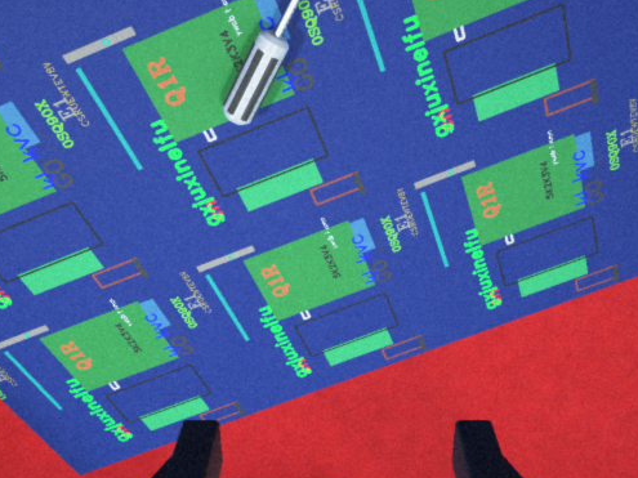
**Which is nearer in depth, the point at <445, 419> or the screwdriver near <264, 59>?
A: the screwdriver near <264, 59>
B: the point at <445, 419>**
A

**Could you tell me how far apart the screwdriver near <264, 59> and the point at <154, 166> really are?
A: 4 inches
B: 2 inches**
A

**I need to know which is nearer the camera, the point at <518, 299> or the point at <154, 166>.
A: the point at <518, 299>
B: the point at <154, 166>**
B

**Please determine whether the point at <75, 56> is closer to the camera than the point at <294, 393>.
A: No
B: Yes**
B

